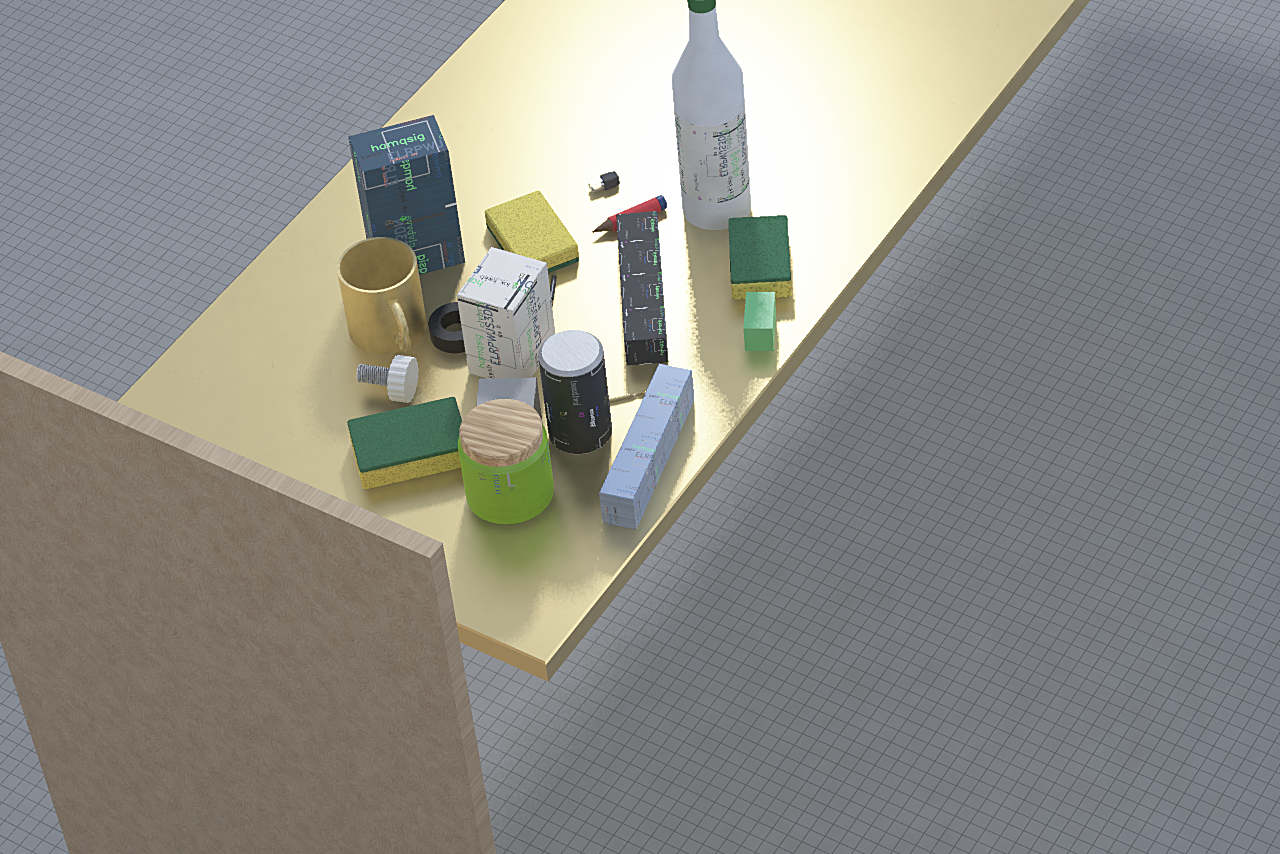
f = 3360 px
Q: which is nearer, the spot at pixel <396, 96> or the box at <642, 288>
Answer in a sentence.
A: That would be the box at <642, 288>.
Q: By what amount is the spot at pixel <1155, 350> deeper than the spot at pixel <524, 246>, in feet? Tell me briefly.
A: Around 3.5 feet deeper.
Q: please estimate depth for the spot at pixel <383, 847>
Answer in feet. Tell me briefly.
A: Depth: 11.0 feet.
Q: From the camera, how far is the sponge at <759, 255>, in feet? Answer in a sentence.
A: Its depth is about 11.7 feet.
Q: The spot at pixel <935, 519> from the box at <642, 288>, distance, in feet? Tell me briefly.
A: Around 3.5 feet, point to point.
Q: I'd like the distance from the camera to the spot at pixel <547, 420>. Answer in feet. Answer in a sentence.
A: The depth is 11.2 feet.
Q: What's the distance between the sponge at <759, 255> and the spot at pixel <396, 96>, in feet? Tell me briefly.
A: About 5.6 feet.
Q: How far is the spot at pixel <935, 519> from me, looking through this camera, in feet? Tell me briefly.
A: 14.7 feet.
